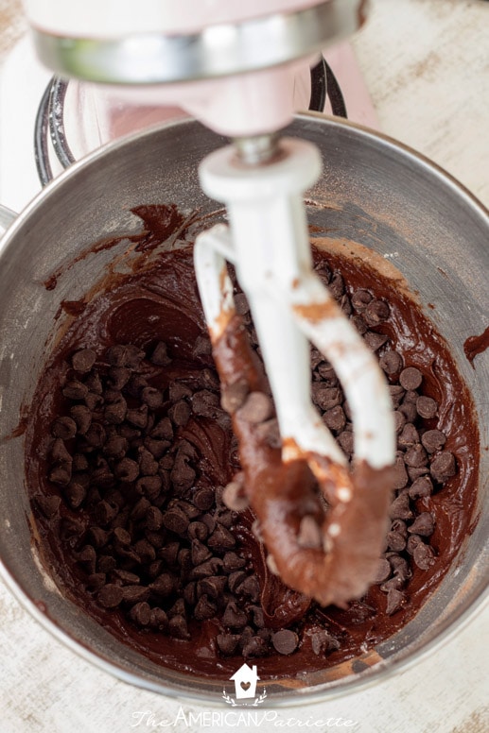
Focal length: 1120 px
<question>Width of the chocolate batter seen at (192, 456) greater than 10 centimetres? True or false?</question>
<answer>true</answer>
<question>Given the chocolate batter seen at (192, 456) and the mixer attachment shaft seen at (289, 335), return the one farther from the camera.</question>
<answer>the chocolate batter</answer>
